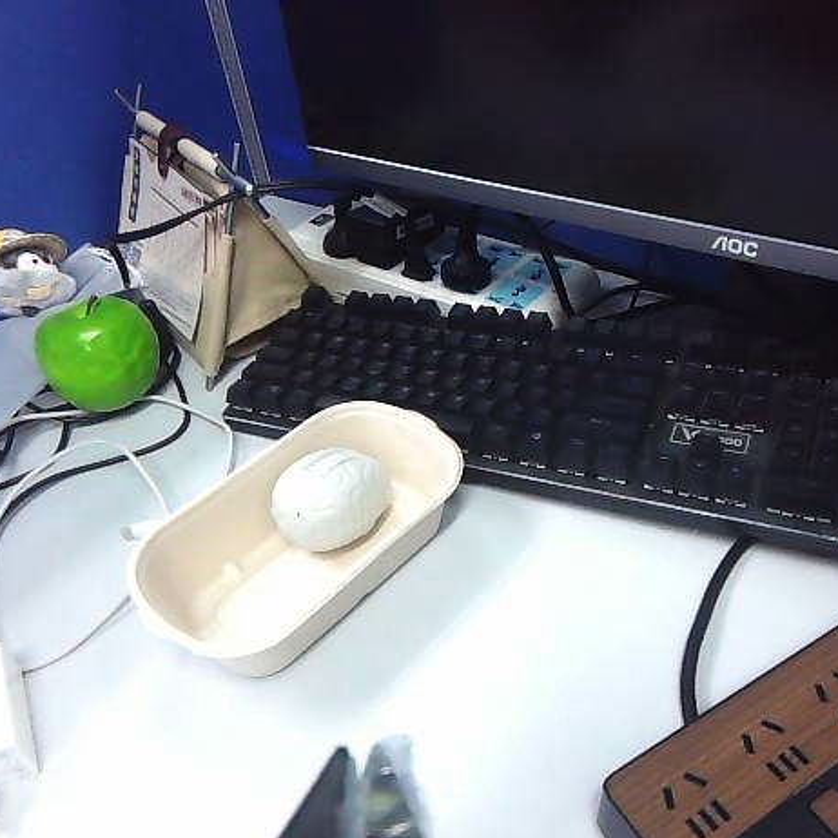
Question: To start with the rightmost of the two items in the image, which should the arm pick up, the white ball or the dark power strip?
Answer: The dark power strip

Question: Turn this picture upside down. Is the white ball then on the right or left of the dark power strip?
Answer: Right

